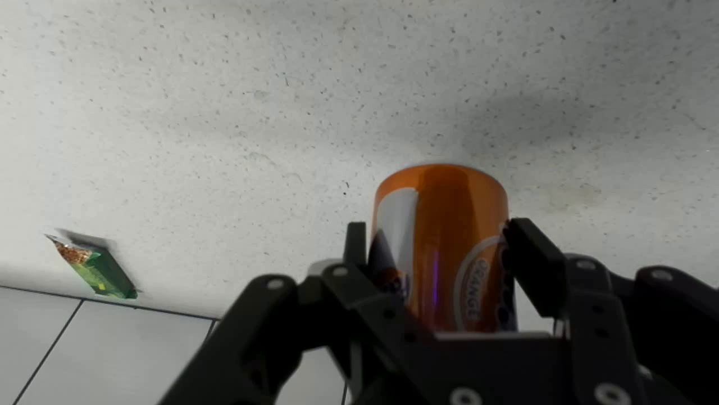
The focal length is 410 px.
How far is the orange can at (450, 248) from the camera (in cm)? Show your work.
True span: about 4.0 cm
Endpoints: (391, 252), (503, 245)
Span in pixels = sqrt((503 - 391)^2 + (252 - 245)^2) = 112 px
Depth = focal length * true span / span in pixels = 410 * 4.0 / 112 = 14.6 cm
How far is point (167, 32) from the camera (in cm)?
24.8
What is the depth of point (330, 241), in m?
0.386
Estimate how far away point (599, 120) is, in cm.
24.2
